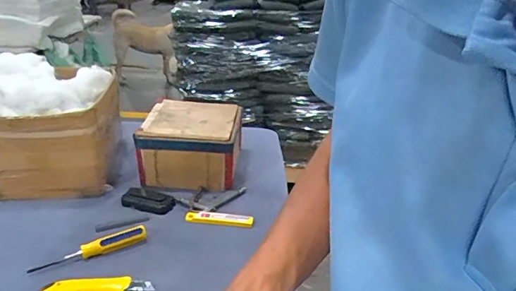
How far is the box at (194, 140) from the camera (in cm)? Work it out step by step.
Opposite edges: (134, 143), (241, 143)
Real size across the view ~ 25.4 cm
Apparent size = 241 - 134 = 107 px
Focal length ~ 430 px
Depth = focal length * real size / apparent size = 430 * 25.4 / 107 = 102.1 cm
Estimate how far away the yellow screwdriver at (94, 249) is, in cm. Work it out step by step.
Opposite edges: (26, 271), (146, 231)
Real size across the view ~ 22.1 cm
Apparent size = sqrt((146 - 26)**2 + (271 - 231)**2) = 126 px
Depth = focal length * real size / apparent size = 430 * 22.1 / 126 = 75.4 cm
